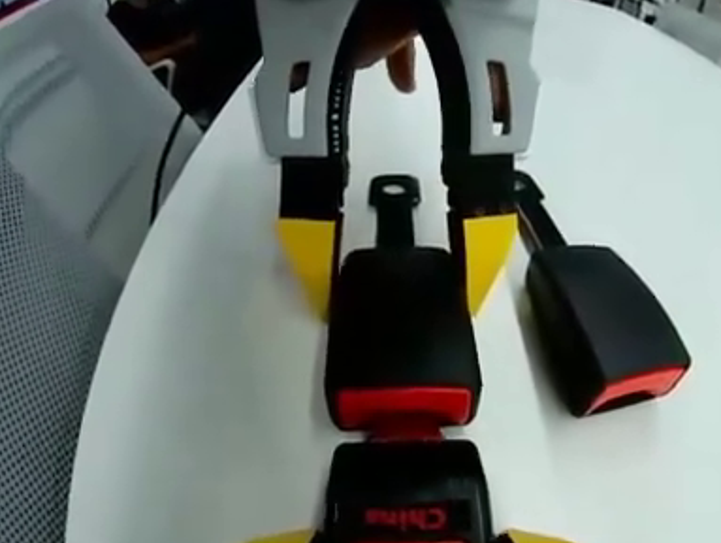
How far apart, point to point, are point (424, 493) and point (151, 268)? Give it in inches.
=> roughly 7.7 inches
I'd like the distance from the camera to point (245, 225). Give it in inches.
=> roughly 9.0 inches
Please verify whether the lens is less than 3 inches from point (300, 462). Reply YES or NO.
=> NO
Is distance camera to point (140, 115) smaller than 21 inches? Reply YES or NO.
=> YES
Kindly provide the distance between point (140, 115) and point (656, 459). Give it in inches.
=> roughly 15.6 inches
